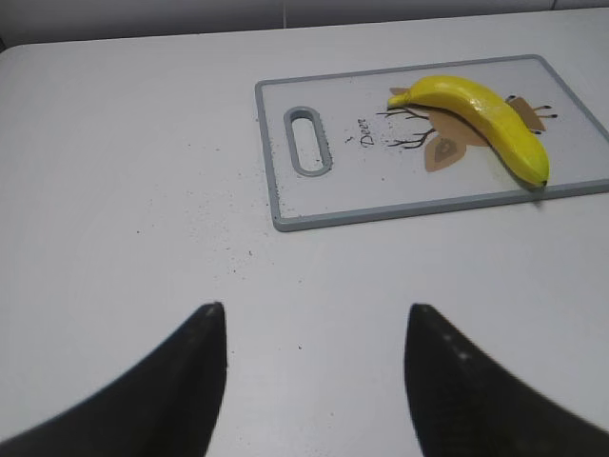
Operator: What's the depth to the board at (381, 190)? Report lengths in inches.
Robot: Approximately 17.7 inches.
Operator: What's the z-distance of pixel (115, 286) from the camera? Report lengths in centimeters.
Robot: About 39.3 centimeters.
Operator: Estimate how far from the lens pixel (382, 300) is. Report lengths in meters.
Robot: Its depth is about 0.383 meters.
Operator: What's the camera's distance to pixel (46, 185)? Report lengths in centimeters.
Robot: 46.6 centimeters, roughly.
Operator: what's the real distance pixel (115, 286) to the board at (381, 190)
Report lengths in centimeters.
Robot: Estimated: 25.3 centimeters.
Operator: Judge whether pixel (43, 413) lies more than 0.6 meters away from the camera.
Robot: no
